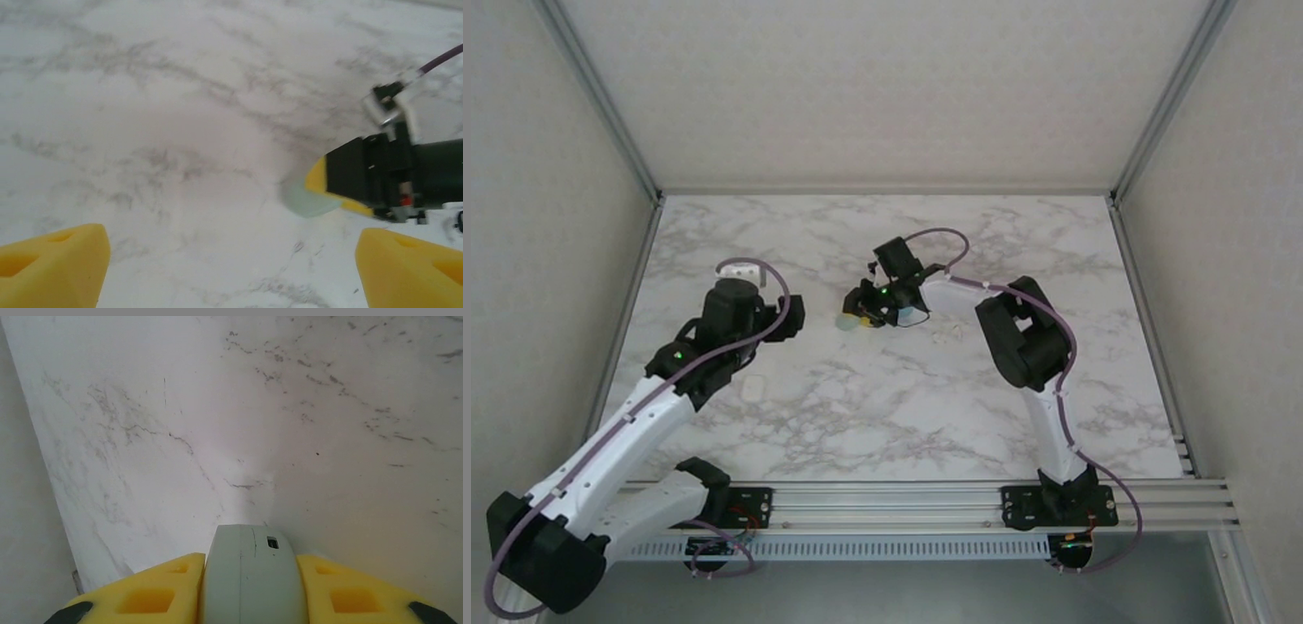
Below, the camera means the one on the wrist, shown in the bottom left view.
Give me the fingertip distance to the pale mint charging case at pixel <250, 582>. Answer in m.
0.021 metres.
